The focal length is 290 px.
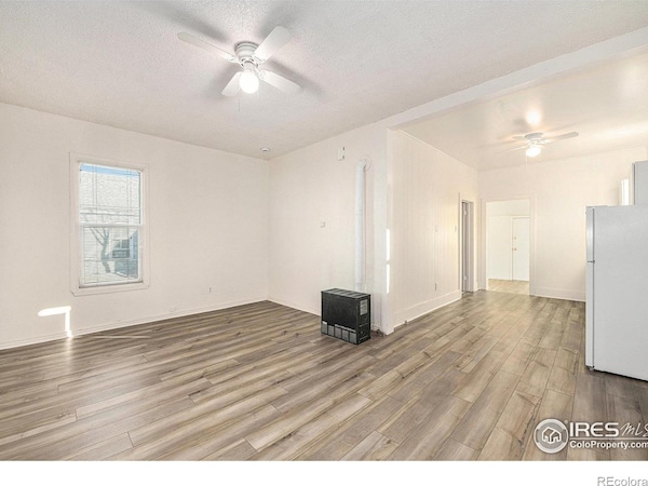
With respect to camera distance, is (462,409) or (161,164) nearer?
(462,409)

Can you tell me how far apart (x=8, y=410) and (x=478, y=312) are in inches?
228

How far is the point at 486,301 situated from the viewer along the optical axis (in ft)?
19.2

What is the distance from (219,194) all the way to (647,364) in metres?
5.76

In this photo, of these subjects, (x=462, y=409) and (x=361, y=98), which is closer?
(x=462, y=409)

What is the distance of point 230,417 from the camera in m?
2.13

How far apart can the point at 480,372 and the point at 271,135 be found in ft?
13.4

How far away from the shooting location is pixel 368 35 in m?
2.25

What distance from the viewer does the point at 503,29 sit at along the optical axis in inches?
86.6

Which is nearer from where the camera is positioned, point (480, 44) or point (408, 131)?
point (480, 44)

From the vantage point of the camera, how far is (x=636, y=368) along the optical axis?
2.68m

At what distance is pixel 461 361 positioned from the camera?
310 cm

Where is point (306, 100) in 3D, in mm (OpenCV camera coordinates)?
(-208, -1626, 3357)

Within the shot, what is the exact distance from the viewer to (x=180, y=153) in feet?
15.7

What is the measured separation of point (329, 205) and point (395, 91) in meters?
2.03

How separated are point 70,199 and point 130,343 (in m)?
2.07

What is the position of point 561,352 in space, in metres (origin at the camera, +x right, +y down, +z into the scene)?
(2.65, 1.23, 3.32)

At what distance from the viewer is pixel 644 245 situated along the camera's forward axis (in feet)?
8.79

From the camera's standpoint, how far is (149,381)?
265 cm

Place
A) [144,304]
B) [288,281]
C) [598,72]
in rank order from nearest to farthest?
[598,72]
[144,304]
[288,281]

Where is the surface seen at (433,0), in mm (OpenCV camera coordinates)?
(712, -1579, 1920)

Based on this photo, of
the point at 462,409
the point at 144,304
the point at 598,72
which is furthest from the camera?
the point at 144,304

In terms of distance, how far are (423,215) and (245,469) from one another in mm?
4291
